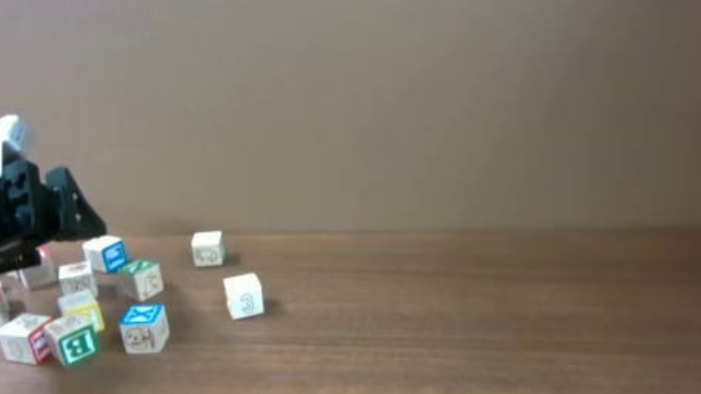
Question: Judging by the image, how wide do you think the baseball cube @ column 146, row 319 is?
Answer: 3.8 centimetres.

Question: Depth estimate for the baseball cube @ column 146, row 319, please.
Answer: 41.2 centimetres.

